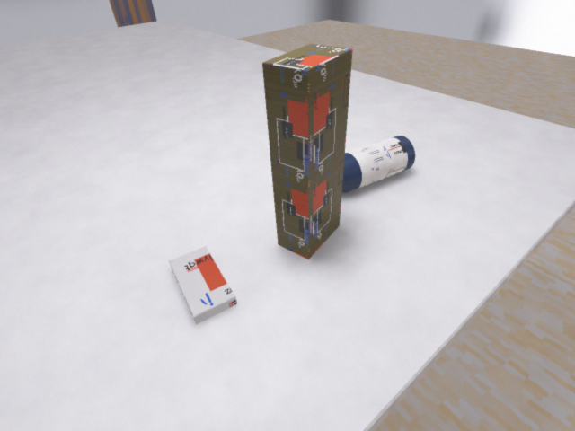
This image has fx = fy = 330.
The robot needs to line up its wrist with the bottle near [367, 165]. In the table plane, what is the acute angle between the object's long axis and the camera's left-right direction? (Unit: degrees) 29
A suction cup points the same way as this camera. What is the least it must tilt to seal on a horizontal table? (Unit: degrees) 51
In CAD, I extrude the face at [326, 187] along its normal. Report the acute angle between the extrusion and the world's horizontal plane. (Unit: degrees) 0
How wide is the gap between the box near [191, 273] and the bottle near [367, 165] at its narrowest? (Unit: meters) 0.161
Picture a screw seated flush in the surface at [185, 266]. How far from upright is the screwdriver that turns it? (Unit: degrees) 0
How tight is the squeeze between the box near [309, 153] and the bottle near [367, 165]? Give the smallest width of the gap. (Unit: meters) 0.019
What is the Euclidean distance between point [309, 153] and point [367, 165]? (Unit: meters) 0.183
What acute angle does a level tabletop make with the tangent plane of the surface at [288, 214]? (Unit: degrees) 90
